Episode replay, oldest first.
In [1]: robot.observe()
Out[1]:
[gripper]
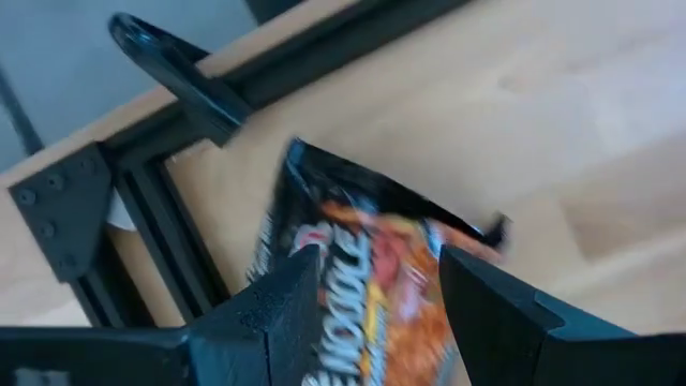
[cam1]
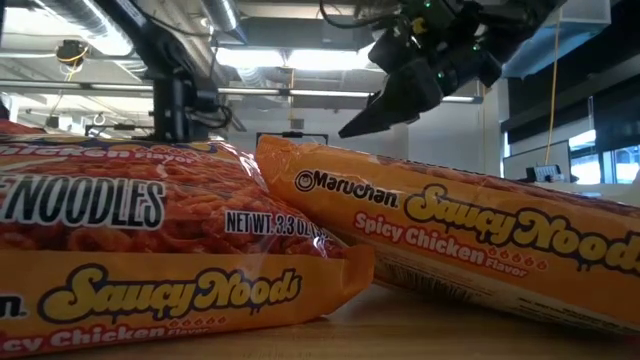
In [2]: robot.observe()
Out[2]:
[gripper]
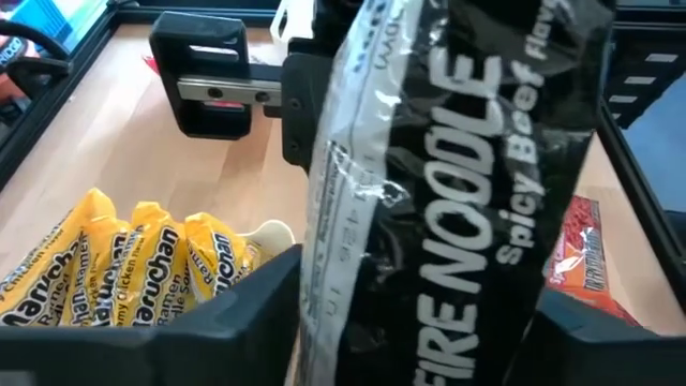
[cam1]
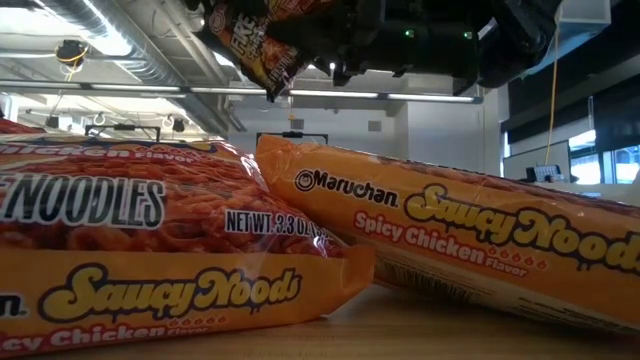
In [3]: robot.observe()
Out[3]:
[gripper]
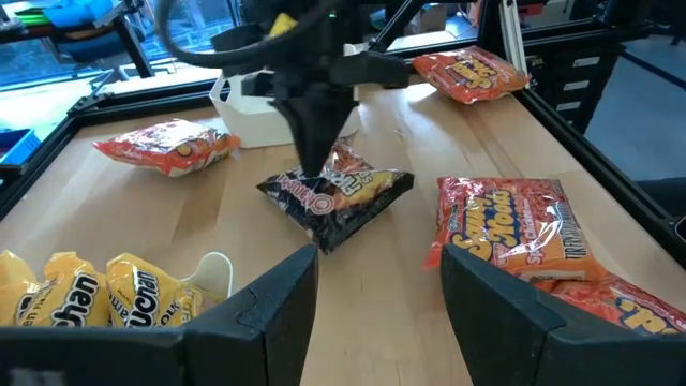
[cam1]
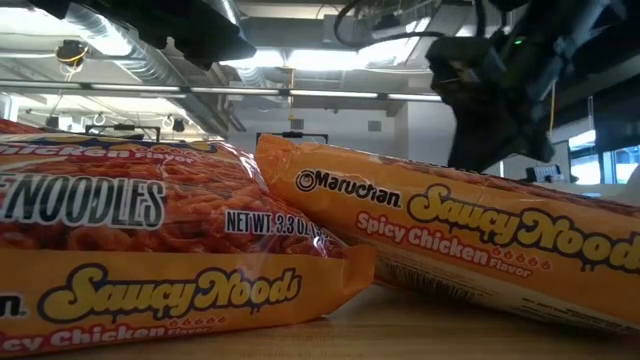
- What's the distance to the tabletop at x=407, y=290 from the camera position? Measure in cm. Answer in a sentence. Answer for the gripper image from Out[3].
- The depth is 30.4 cm.
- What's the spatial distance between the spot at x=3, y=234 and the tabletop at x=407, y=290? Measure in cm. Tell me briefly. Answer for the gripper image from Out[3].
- Around 48.1 cm, point to point.
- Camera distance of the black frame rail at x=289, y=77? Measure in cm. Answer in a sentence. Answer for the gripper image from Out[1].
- It's 17.0 cm away.
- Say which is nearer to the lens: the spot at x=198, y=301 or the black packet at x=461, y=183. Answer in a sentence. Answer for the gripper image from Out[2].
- That would be the black packet at x=461, y=183.
